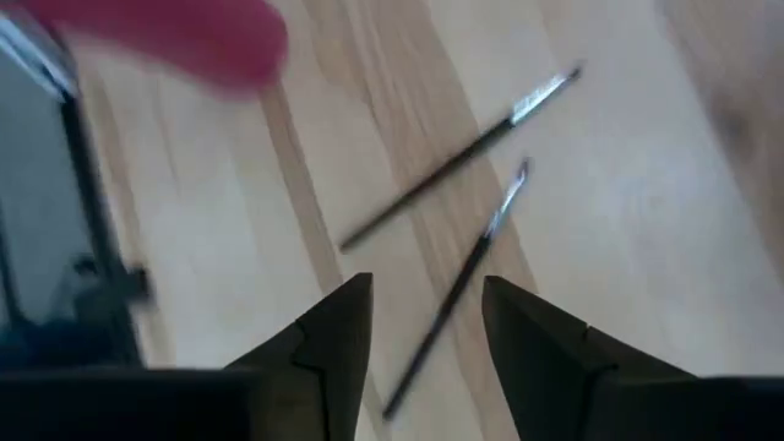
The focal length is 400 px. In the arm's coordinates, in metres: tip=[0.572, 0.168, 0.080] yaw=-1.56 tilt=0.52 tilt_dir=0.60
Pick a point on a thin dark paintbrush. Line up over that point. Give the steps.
Thin dark paintbrush: pixel (485, 239)
Going straight down, the gripper lands at: (469, 273)
Gap right in the image ≈ 0.007 m
Gap up in the image ≈ 0.016 m
Image right, in the arm's axes = (cos(yaw), sin(yaw)) = (cos(-1.56), sin(-1.56)) = (0.011, -1.000)
Image up, in the arm's axes = (-sin(yaw), cos(yaw)) = (1.000, 0.011)
Move = gap right · image right + gap up · image up = 0.007 · (0.011, -1.000) + 0.016 · (1.000, 0.011) = (0.016, -0.007) m
New position = tip + move = (0.572, 0.168) + (0.016, -0.007) = (0.588, 0.161) m
Distance to move = √(0.016² + (-0.007)²) = 0.017 m
Lined up already (within 0.02 m)? 0.017 < 0.02, so yes
